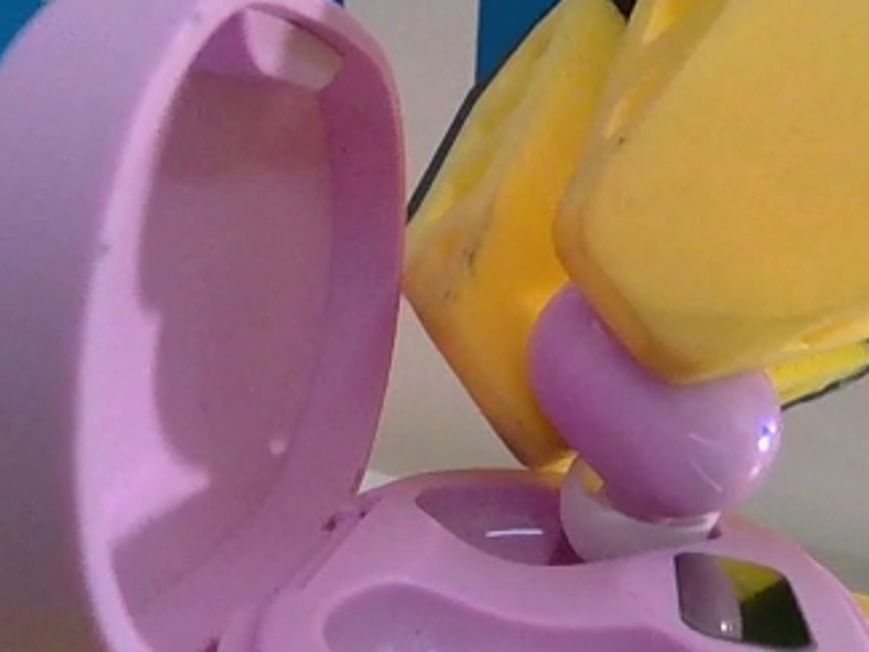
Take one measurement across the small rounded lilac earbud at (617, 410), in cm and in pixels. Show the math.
Physical span ≈ 1.9 cm
Edges: (532, 372), (762, 475)
Span in pixels = √((762 - 532)² + (475 - 372)²) = 252 px
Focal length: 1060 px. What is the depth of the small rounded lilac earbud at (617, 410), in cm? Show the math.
Distance from the camera = focal length · physical span / span in pixels = 1060 · 1.9 / 252 = 8.0 cm
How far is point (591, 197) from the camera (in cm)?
7.2
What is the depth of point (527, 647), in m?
0.073
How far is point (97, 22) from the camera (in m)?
0.062
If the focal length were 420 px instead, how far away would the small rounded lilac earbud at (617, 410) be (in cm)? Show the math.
Distance from the camera = focal length · physical span / span in pixels = 420 · 1.9 / 252 = 3.2 cm
